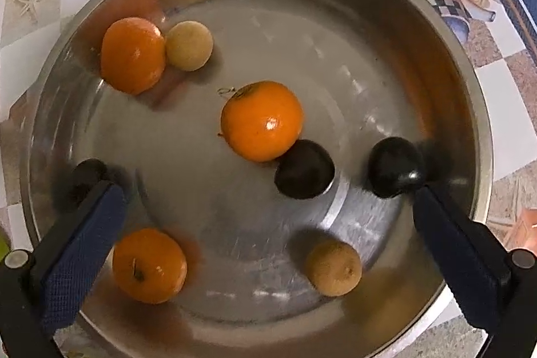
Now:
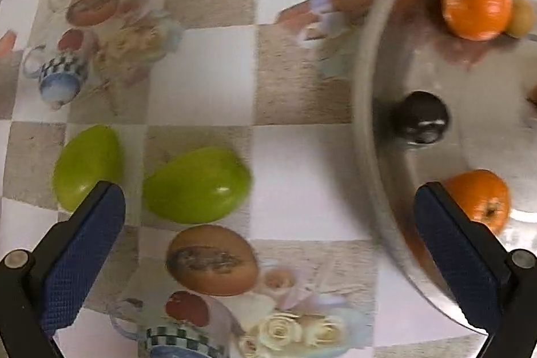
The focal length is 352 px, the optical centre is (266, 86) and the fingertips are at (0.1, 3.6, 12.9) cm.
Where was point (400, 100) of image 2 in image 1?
[72, 173]
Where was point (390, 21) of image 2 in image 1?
[52, 97]
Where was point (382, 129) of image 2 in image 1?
[57, 203]
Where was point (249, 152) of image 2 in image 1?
[8, 228]
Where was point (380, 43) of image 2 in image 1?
[37, 125]
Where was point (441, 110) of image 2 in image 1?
[98, 175]
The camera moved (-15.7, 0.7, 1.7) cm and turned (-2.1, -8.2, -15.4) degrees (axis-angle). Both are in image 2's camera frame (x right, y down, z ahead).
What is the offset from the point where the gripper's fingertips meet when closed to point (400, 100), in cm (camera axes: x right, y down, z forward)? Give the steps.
Same point in image 1: (72, 173)
Lens distortion: too large to triangulate
Estimated depth ≈ 16.8 cm
Right of the camera ≈ 6.7 cm
Down from the camera ≈ 0.7 cm
Offset = (right, down, depth) - fingertips = (6.7, 0.7, 16.8) - (0.1, 3.6, 12.9) = (6.6, -2.9, 3.9) cm
If I closed now, would that point be between the fingertips? no
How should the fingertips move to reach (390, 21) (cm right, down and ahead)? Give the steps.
Same point in image 1: (52, 97)
Lens distortion: too large to triangulate
Estimated depth ≈ 16.6 cm
Right of the camera ≈ 6.2 cm
Down from the camera ≈ -3.2 cm
Offset = (right, down, depth) - fingertips = (6.2, -3.2, 16.6) - (0.1, 3.6, 12.9) = (6.1, -6.8, 3.7) cm
If I closed now, would that point be between the fingertips? no
